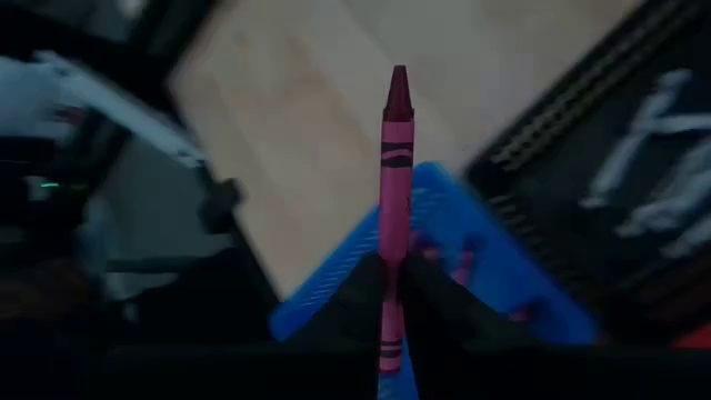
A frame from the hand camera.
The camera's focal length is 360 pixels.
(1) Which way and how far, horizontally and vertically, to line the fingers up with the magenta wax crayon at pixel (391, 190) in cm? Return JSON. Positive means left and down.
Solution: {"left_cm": 0.3, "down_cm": -2.7}
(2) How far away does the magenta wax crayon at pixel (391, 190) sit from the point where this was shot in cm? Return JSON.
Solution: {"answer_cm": 8.9}
